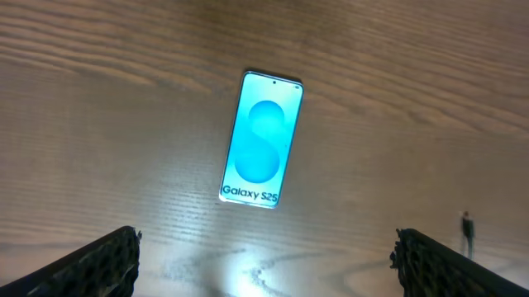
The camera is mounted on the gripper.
the cyan phone width estimate = 6.6 cm.
the cyan phone depth estimate = 29.5 cm.
the cyan phone long side = 14.9 cm.
